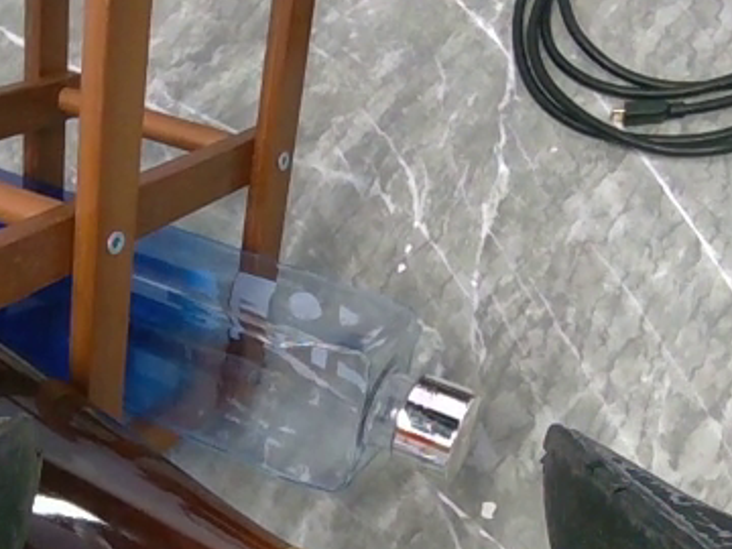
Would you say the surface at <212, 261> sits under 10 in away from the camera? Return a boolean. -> false
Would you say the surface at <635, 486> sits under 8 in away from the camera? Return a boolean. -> true
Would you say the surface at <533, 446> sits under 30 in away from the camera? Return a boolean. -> true
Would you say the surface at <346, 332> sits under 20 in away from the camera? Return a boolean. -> true
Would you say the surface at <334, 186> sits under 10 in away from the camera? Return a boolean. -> false
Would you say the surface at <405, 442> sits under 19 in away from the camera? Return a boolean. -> true
